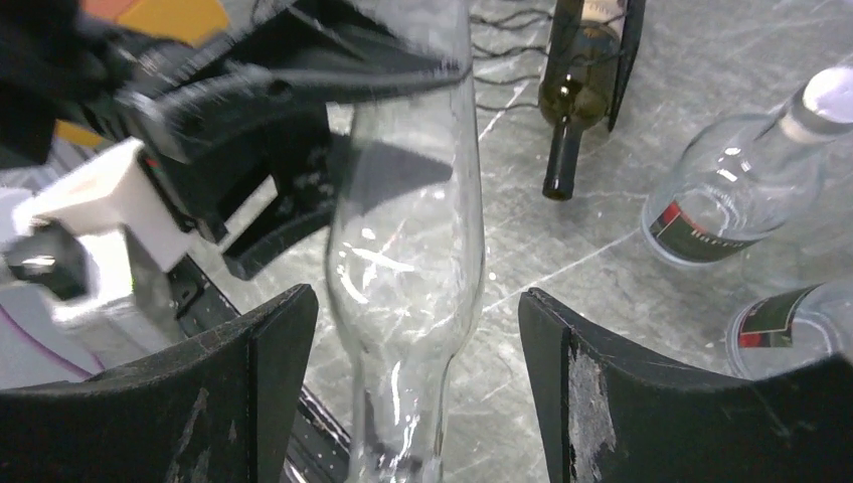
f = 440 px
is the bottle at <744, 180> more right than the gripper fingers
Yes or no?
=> Yes
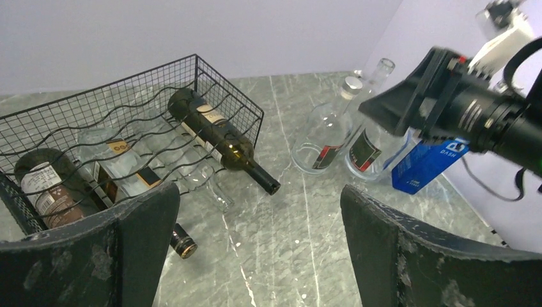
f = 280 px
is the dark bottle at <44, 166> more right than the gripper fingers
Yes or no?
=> No
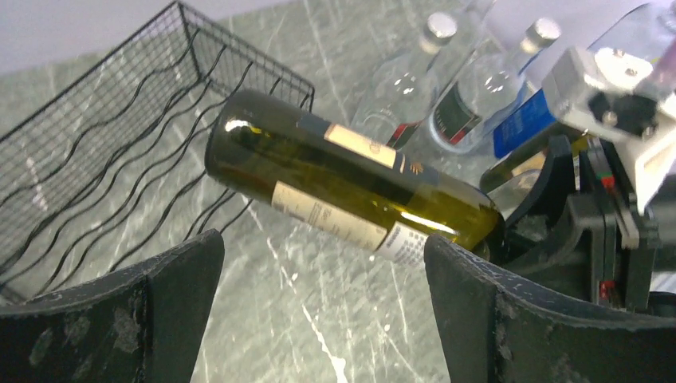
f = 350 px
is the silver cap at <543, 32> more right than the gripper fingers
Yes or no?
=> Yes
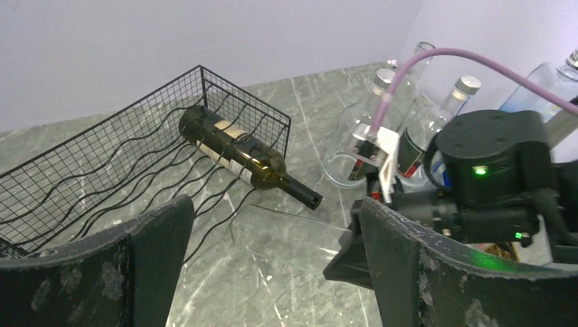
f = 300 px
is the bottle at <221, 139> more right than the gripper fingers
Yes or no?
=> No
